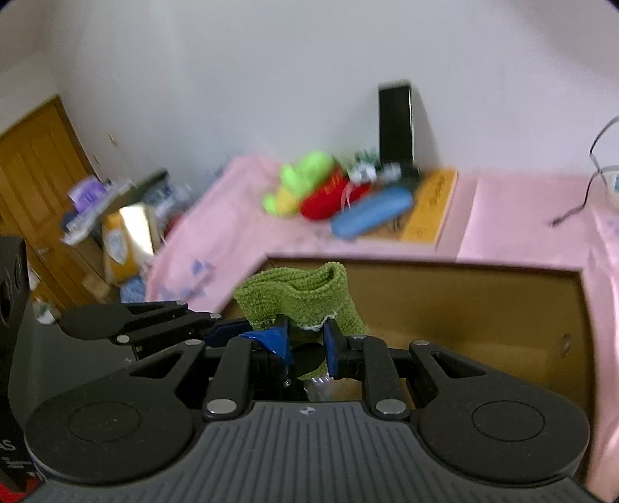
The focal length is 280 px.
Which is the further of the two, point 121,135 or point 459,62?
point 121,135

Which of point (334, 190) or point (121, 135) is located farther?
point (121, 135)

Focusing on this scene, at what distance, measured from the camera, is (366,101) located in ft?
1.740

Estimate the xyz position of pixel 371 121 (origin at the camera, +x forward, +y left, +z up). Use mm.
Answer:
(557, -130, 277)

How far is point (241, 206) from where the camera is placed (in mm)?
694

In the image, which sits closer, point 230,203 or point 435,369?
point 435,369

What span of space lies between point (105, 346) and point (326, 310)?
11.3 cm

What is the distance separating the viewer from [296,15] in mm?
457

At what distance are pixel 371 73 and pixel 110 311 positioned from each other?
57.1 centimetres

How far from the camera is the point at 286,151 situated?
73.8 centimetres

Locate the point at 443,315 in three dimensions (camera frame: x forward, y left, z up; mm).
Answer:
(251, -127, -60)

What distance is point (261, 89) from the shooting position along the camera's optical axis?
25.12 inches

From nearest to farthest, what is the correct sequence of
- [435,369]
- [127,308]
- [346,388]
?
1. [435,369]
2. [127,308]
3. [346,388]

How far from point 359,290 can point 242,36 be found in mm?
660

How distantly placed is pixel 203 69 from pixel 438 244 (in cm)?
77.2

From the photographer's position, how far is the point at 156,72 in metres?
0.768

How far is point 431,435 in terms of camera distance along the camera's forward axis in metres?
0.045

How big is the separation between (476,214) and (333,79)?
39.4cm

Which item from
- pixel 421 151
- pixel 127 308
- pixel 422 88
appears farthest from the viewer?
pixel 421 151

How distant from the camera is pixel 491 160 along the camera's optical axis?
0.462m

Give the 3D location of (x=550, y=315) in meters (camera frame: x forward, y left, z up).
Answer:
(0.182, -0.209, -0.055)

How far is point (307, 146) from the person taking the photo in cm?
68.9

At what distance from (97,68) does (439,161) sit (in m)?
1.573
